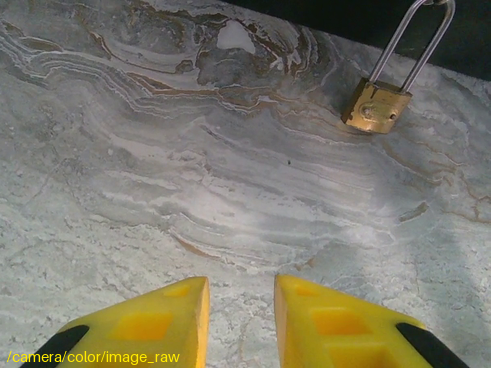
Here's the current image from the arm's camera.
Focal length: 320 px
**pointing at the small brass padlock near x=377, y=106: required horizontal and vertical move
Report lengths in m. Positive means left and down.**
(-0.074, -0.031)

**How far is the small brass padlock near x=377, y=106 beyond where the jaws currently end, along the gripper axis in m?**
0.102

